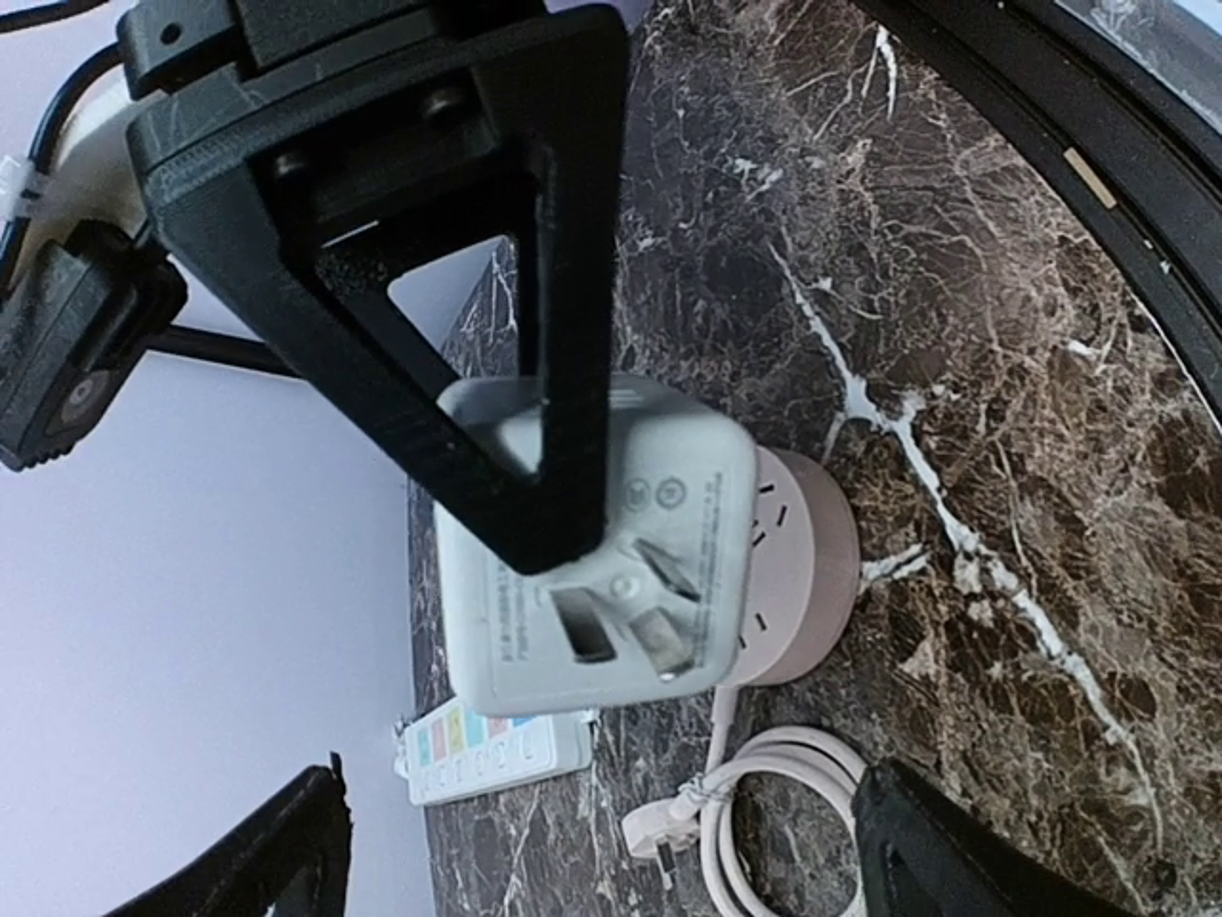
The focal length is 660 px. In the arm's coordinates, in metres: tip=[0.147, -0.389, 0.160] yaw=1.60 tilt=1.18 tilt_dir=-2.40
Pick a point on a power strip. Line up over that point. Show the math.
Power strip: at (455, 755)
Going straight down, the gripper lands at: (1013, 715)
Gap right in the picture ≈ -0.408 m
Gap up in the picture ≈ -0.032 m
Picture right, in the arm's axes = (cos(yaw), sin(yaw)) = (cos(1.60), sin(1.60)) = (-0.029, 1.000)
Picture up, in the arm's axes = (-sin(yaw), cos(yaw)) = (-1.000, -0.029)
Move = gap right × picture right + gap up × picture up = -0.408 × (-0.029, 1.000) + (-0.032) × (-1.000, -0.029) = (0.044, -0.407) m
Goal = tip + move = (0.147, -0.389) + (0.044, -0.407) = (0.191, -0.796) m
Length of the move = √(0.044² + (-0.407)²) = 0.409 m
Lined up to begin with (within 0.02 m)? 0.409 ≥ 0.02, so no
